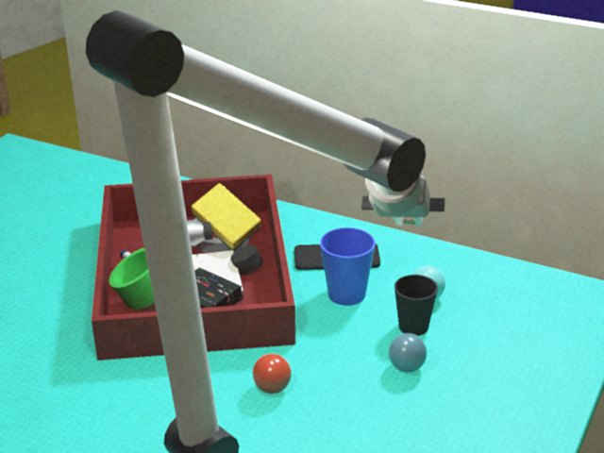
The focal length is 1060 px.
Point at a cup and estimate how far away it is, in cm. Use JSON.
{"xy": [347, 270], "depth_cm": 164.4}
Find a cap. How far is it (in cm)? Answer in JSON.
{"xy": [246, 260], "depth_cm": 173.6}
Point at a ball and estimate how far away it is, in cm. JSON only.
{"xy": [408, 352], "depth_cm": 151.8}
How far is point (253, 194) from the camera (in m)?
1.912
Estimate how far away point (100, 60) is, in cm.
92.1
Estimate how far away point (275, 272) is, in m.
1.769
